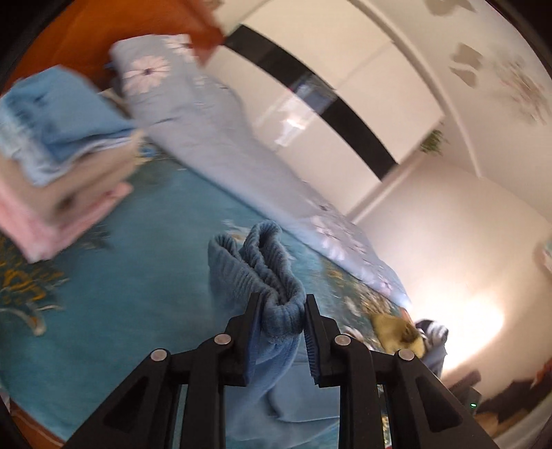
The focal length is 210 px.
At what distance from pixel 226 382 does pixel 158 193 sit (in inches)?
17.02

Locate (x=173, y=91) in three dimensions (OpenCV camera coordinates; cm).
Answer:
(-34.9, -50.2, 50.5)

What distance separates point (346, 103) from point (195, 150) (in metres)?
1.57

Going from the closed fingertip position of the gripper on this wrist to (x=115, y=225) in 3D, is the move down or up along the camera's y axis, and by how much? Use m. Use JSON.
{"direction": "up", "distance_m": 0.063}

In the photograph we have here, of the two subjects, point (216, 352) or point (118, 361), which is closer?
point (216, 352)

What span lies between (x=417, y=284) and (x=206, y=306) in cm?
238.9

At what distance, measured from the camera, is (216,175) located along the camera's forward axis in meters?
0.61

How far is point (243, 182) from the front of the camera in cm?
65.5

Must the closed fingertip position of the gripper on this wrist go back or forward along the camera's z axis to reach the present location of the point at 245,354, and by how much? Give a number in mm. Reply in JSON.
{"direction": "back", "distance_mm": 58}

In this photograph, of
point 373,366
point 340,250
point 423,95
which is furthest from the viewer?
point 423,95

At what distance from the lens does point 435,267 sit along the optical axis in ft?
6.17

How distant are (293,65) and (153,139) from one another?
58.19 inches

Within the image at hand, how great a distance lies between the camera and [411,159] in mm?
2781

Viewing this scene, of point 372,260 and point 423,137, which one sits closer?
point 372,260

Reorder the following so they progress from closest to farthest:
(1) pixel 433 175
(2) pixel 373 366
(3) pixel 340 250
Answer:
(2) pixel 373 366 → (3) pixel 340 250 → (1) pixel 433 175

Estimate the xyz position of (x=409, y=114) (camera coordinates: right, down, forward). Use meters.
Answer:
(1.282, -1.262, 1.512)

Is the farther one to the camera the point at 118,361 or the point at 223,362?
the point at 118,361

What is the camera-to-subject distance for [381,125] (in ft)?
5.27

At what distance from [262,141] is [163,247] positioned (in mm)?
1611

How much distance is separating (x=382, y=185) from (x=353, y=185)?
147.7 cm

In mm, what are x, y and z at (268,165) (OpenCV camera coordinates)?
(-55, -396, 1033)

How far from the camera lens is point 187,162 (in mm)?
560

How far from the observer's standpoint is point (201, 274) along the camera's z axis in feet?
1.11

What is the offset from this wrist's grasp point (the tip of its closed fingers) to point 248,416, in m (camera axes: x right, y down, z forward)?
(-0.037, 0.175, 0.063)

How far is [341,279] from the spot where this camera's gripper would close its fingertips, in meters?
0.69

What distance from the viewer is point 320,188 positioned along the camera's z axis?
194.3cm

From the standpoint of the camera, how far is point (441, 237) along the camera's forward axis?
196.2cm
